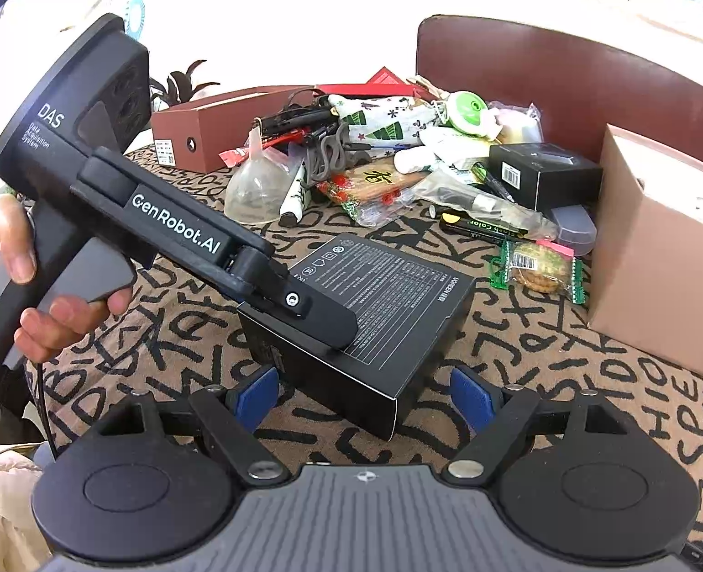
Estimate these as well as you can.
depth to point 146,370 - 20 centimeters
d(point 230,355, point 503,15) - 56 centimeters
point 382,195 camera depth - 36 centimeters
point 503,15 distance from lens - 36 centimeters
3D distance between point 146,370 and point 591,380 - 30 centimeters
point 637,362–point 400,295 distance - 20 centimeters
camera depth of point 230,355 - 21 centimeters
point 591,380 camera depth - 18 centimeters
